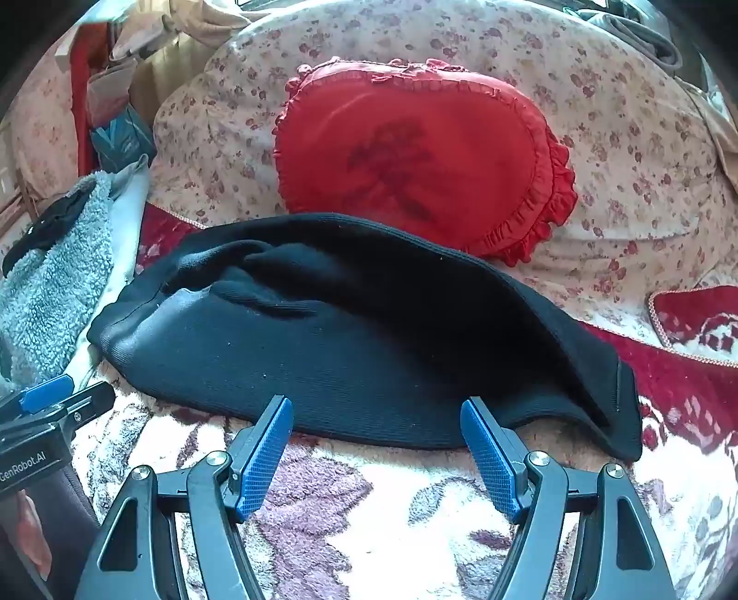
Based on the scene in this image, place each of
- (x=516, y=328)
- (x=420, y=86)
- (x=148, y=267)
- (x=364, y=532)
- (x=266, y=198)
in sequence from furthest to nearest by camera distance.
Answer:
(x=266, y=198), (x=148, y=267), (x=420, y=86), (x=516, y=328), (x=364, y=532)

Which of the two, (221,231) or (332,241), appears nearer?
(332,241)

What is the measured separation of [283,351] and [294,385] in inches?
1.36

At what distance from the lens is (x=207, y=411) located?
0.625 feet

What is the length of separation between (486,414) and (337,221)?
0.677ft

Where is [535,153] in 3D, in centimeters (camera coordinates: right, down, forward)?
(20.2, -21.2, 25.9)

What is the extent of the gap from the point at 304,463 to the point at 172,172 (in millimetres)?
746

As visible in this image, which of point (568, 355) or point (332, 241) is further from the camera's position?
point (332, 241)

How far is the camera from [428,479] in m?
0.161

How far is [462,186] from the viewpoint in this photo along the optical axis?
295mm

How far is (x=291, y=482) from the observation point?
0.161 meters

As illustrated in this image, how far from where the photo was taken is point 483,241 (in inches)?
13.19

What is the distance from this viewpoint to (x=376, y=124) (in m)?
0.278

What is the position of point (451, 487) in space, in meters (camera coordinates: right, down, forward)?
(0.052, 0.102, 0.156)

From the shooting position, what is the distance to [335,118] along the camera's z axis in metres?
0.286

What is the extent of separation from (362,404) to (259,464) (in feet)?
0.382

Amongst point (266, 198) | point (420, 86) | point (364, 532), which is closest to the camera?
point (364, 532)

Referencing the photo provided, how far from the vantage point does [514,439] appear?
8.3 centimetres

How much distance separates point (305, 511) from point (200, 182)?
64.9 cm

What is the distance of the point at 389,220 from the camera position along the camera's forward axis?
33.8 cm

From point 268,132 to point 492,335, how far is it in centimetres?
54.3

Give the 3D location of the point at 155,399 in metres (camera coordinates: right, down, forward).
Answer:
(-0.195, 0.066, 0.199)
